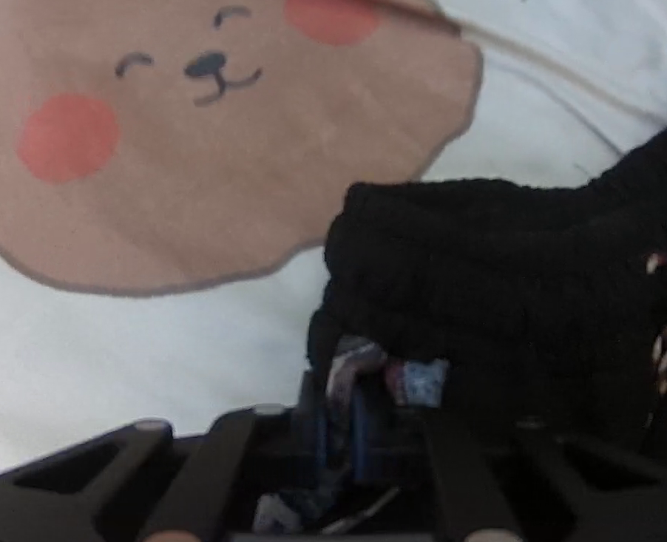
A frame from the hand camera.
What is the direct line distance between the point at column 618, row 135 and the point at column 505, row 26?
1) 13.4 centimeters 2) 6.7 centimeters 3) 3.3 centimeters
2
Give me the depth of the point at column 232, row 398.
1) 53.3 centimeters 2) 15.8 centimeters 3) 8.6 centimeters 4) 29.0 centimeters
2
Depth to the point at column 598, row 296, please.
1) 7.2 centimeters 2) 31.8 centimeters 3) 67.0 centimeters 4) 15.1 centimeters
4
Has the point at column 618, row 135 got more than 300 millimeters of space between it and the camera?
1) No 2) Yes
1
